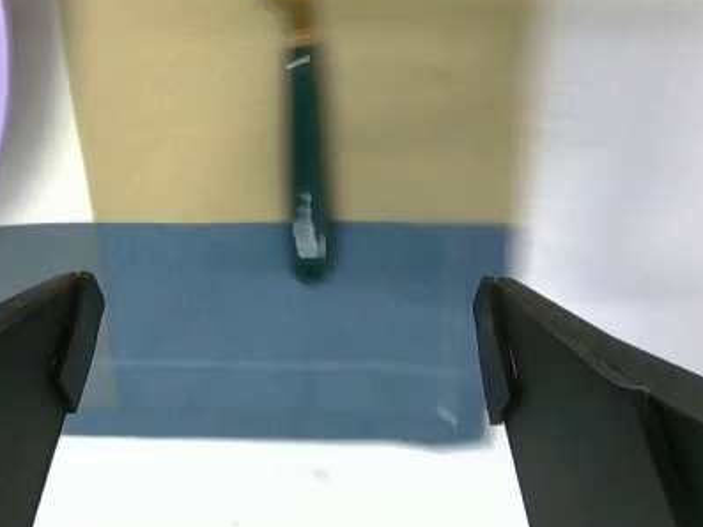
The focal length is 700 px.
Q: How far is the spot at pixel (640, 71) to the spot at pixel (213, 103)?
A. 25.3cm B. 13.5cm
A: B
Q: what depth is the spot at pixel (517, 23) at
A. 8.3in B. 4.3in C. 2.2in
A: A
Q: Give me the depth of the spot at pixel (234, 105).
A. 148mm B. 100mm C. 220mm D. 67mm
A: C
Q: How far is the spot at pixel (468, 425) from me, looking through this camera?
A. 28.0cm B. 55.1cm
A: A
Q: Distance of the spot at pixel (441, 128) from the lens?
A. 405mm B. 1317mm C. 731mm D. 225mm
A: D
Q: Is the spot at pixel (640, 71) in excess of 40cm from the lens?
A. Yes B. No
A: B
